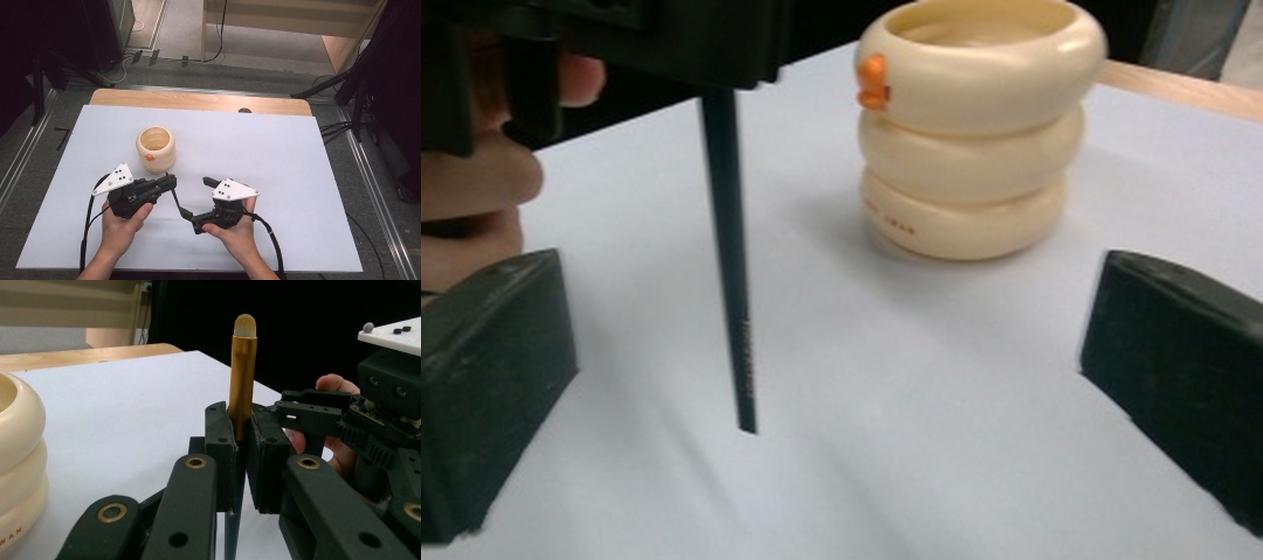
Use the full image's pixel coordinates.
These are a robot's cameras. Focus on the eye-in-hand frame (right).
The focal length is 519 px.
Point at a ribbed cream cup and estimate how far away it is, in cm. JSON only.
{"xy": [973, 132], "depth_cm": 20.3}
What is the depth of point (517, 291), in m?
0.075
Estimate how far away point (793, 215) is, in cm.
30.3
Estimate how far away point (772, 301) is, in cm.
24.9
